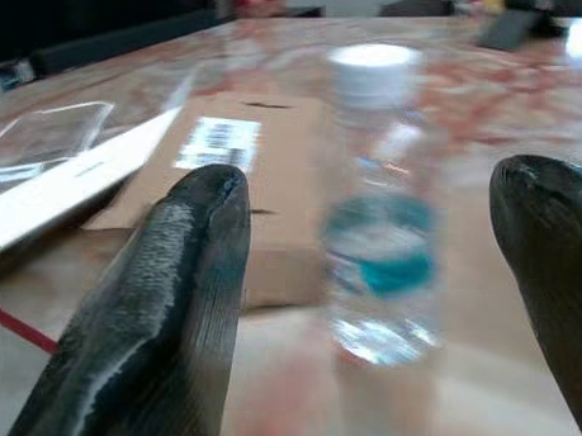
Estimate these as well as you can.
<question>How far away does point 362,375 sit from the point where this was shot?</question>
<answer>22.1 cm</answer>
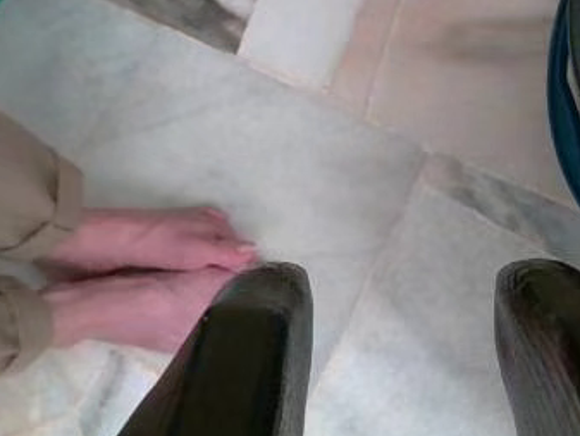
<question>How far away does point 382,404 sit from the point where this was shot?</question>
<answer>62.1 cm</answer>
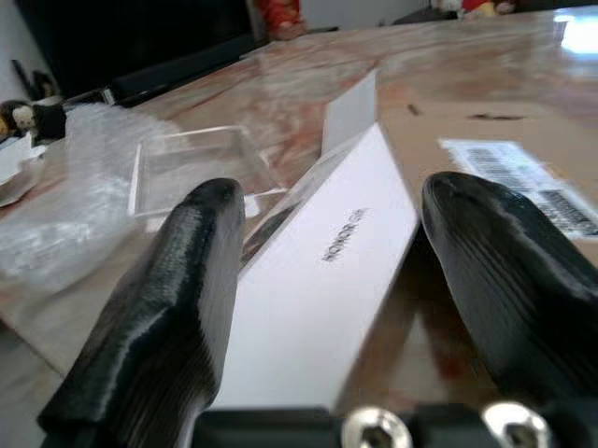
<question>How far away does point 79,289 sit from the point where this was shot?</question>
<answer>23.7 cm</answer>
